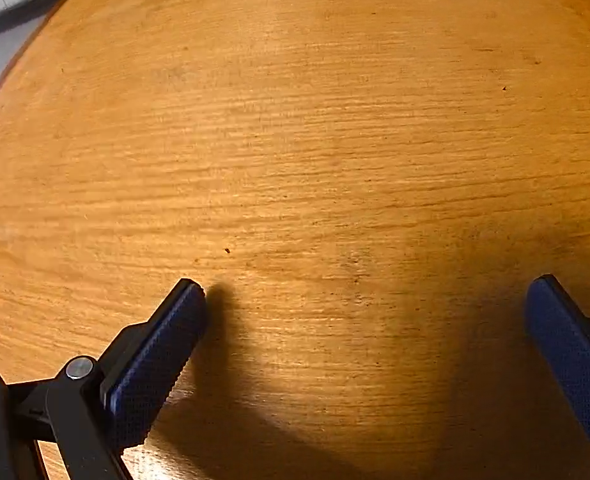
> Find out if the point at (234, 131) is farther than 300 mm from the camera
no
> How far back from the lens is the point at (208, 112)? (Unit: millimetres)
156 mm
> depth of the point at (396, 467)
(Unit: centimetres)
8.8 cm
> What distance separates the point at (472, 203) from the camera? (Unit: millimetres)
118 mm
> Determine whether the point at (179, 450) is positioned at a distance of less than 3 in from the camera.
no
